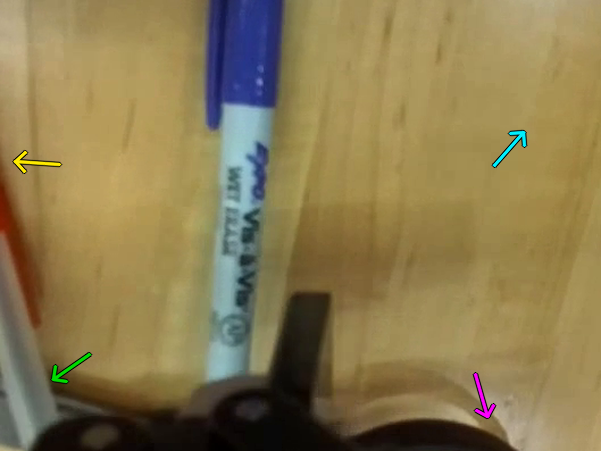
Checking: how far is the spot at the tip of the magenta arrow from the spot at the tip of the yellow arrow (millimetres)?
138 mm

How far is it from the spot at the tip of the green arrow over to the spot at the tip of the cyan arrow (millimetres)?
126 mm

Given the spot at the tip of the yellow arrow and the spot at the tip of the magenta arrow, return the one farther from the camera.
The spot at the tip of the magenta arrow

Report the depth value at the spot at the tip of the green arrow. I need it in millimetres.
201 mm

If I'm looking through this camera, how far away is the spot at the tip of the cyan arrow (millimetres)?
204 mm

